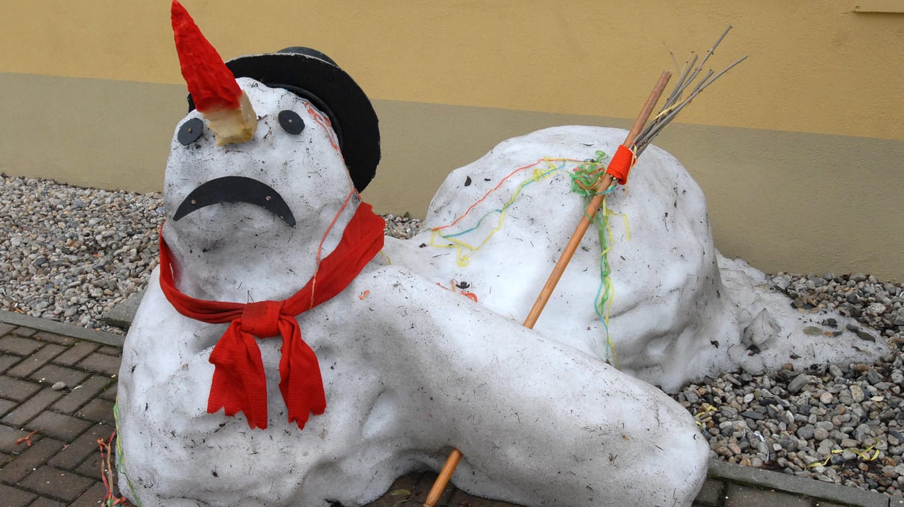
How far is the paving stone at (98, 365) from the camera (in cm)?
424.2
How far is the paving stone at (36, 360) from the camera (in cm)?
429.7
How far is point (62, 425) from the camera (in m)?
3.748
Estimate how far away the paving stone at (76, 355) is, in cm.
434.8
